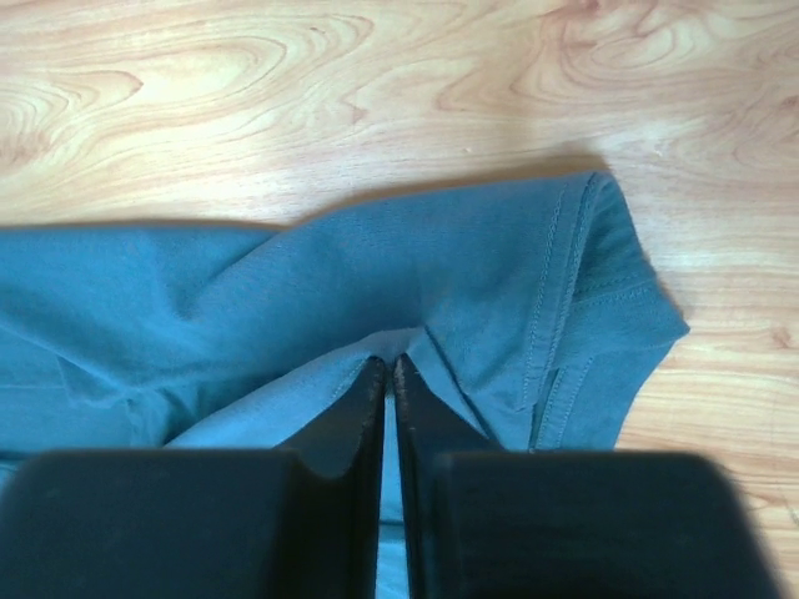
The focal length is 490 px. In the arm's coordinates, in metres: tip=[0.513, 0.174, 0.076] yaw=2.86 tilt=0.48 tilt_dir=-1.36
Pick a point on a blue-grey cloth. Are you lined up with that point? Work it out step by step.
Blue-grey cloth: at (147, 336)
Spot straight below the gripper: (416, 309)
Gap right in the image ≈ -0.136 m
Gap up in the image ≈ -0.035 m
Image right, in the arm's axes = (cos(yaw), sin(yaw)) = (cos(2.86), sin(2.86)) = (-0.961, 0.278)
Image up, in the arm's axes = (-sin(yaw), cos(yaw)) = (-0.278, -0.961)
Move = gap right × image right + gap up × image up = -0.136 × (-0.961, 0.278) + (-0.035) × (-0.278, -0.961) = (0.140, -0.004) m
New position = tip + move = (0.513, 0.174) + (0.140, -0.004) = (0.653, 0.170) m
Distance to move = √(0.140² + (-0.004)²) = 0.140 m
Lined up (within 0.02 m)? 0.140 ≥ 0.02, so no
